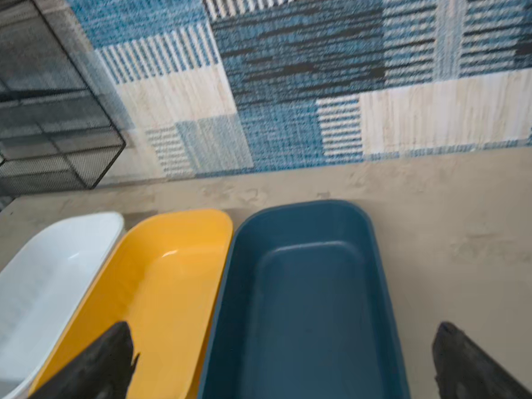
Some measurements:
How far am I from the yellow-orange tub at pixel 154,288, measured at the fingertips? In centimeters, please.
38.1 centimeters

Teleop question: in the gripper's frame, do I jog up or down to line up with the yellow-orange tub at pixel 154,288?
down

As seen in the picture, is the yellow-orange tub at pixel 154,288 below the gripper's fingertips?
no

